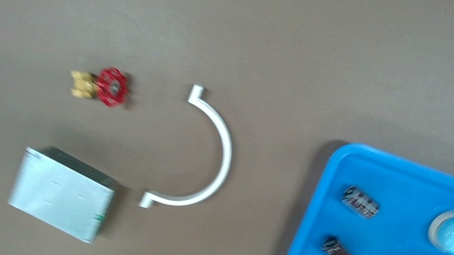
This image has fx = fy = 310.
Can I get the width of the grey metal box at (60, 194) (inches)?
The grey metal box at (60, 194): about 5.4 inches.
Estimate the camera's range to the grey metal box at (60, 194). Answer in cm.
44.6 centimetres, roughly.
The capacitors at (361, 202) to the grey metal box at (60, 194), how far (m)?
My estimate is 0.434 metres.
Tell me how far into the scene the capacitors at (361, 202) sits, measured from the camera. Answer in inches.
17.3 inches.
